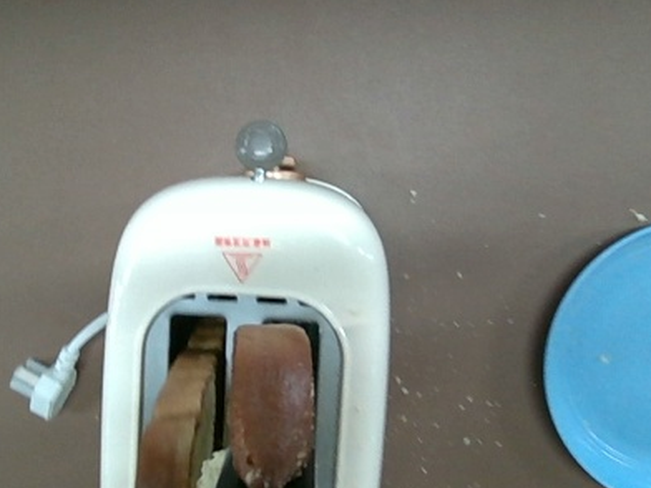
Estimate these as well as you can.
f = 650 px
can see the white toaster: Yep
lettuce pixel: Not in the image
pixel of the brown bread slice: (273, 399)
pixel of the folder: No folder visible
